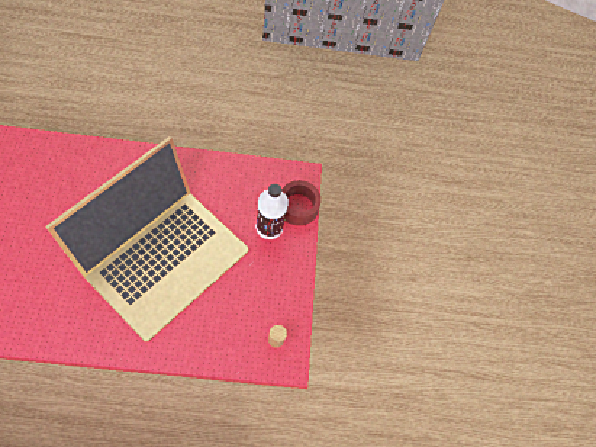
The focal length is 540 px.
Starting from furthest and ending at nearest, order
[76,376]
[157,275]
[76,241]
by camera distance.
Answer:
[76,376] → [157,275] → [76,241]

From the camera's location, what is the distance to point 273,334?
116.8 cm

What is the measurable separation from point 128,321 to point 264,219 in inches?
15.00

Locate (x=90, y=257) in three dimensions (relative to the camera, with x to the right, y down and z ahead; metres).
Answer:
(-0.467, 0.077, 1.202)

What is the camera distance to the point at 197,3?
2614 mm

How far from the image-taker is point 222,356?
1.190 m

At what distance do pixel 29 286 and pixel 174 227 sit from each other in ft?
1.151

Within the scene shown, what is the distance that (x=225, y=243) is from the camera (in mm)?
1301

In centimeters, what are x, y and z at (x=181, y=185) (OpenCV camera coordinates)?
(-28.3, -9.3, 130.7)

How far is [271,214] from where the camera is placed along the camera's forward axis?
1215 mm

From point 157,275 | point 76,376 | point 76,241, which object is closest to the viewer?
point 76,241

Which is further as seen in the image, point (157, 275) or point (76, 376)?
point (76, 376)

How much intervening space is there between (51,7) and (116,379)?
1.763 m

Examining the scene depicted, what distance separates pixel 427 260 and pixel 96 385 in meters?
1.293

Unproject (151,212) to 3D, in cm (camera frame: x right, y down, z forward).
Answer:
(-34.9, -2.5, 127.7)

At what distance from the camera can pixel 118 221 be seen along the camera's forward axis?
3.956 ft

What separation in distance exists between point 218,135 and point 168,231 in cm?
106.0

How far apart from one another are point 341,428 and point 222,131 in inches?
50.32

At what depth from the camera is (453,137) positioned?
2.416 meters

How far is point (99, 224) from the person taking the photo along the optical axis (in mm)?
1166

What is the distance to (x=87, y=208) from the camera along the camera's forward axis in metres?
1.115
